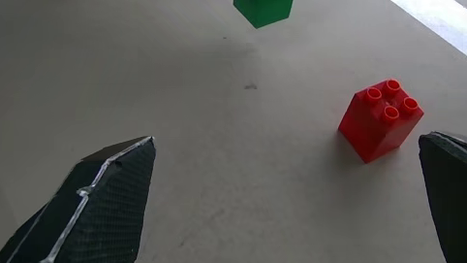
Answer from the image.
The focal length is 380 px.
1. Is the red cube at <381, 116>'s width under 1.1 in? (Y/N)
N
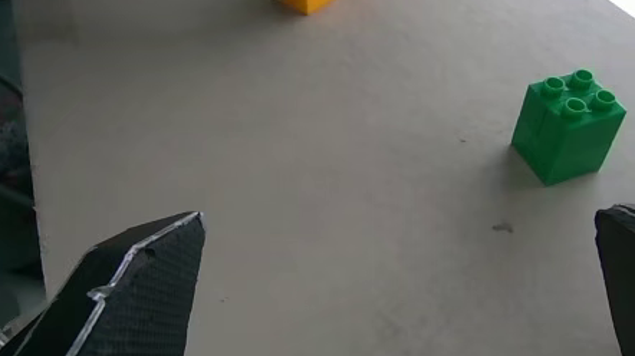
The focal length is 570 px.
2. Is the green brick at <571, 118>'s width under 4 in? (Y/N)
Y
